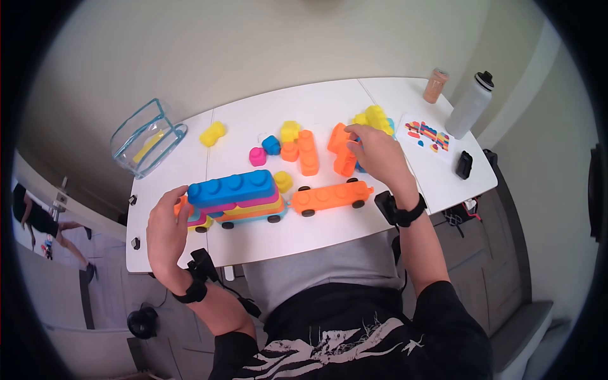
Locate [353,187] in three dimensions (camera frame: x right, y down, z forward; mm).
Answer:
(110, -13, 458)

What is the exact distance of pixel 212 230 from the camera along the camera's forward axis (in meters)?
0.465

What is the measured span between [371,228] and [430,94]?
603mm

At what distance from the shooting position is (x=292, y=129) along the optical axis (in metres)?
0.505

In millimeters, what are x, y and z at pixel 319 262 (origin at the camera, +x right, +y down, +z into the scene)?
(30, 184, 495)

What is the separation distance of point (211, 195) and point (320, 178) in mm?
283

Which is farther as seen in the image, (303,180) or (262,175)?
(303,180)

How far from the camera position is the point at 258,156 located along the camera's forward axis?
1.677ft

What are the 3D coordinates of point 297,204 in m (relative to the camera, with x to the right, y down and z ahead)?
(-0.024, 0.025, 0.448)

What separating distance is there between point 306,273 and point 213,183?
0.313m

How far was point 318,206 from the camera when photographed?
0.450 metres

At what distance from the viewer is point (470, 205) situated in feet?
3.167

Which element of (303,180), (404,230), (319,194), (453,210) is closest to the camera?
(404,230)

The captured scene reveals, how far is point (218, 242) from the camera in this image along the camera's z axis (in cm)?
45.6

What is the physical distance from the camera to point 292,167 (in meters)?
0.532

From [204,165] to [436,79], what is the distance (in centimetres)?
88.6

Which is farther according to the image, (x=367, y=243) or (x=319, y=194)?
(x=367, y=243)

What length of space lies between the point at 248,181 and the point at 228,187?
0.040 m

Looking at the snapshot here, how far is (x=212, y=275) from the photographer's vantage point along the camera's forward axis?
301 millimetres

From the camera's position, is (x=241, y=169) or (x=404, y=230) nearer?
(x=404, y=230)

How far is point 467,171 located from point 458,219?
0.828 metres

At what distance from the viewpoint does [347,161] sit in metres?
0.461

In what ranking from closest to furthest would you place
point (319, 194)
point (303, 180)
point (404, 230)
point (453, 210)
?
point (404, 230) < point (319, 194) < point (303, 180) < point (453, 210)
